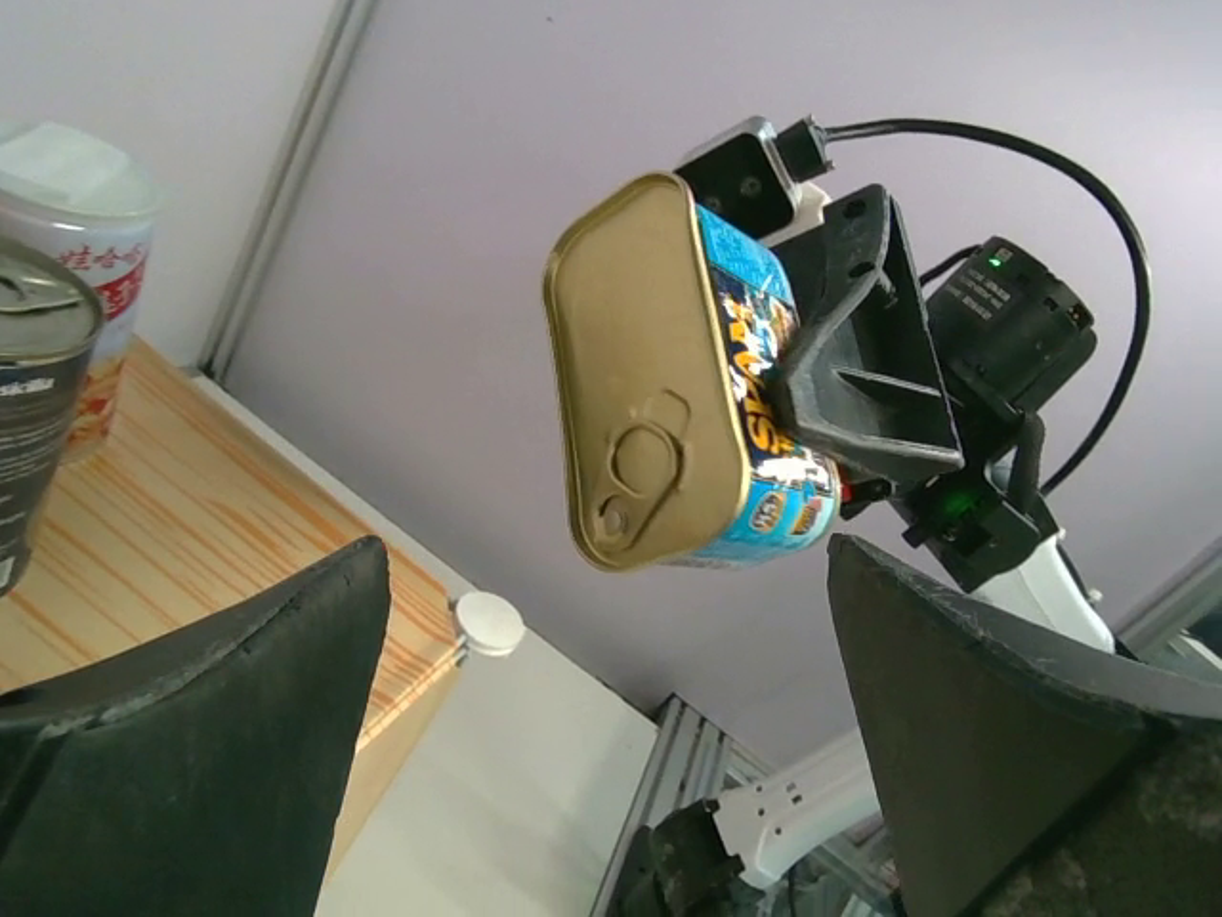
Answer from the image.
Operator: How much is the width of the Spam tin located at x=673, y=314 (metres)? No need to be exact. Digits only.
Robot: 0.06
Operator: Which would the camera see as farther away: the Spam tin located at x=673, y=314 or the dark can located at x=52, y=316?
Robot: dark can
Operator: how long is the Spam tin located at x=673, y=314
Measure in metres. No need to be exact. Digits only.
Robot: 0.10
